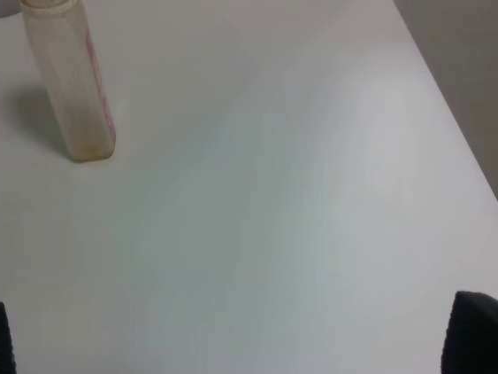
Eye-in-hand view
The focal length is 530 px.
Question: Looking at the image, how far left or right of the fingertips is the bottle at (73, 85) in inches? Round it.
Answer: left: 4 inches

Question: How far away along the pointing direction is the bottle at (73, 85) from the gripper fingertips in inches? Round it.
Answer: 12 inches

